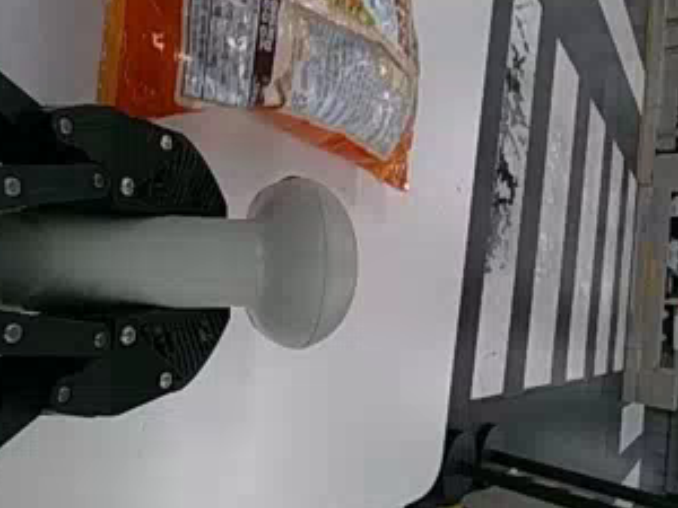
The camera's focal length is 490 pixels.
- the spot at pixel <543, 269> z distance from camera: 304.9 cm
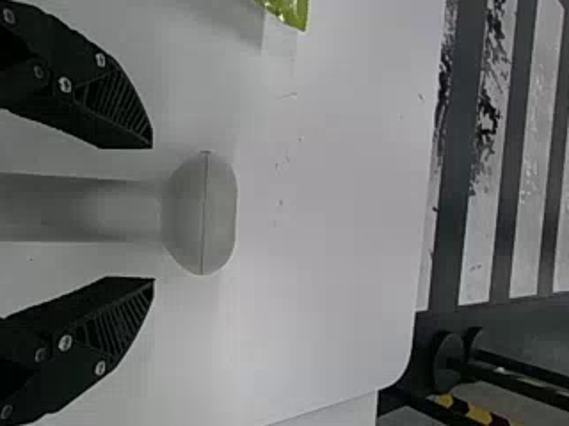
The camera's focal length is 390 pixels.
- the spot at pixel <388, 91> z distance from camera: 39.1 cm
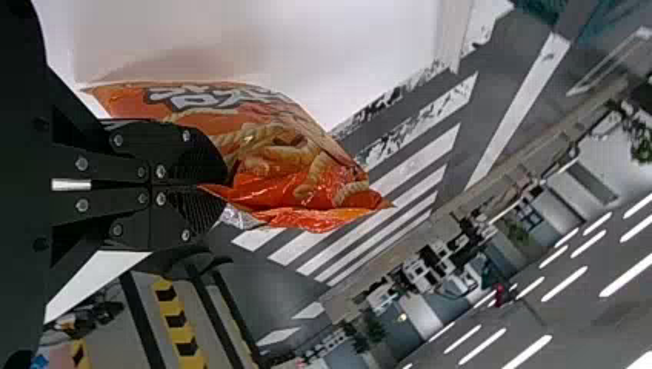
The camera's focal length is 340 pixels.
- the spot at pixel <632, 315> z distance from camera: 422.6 cm
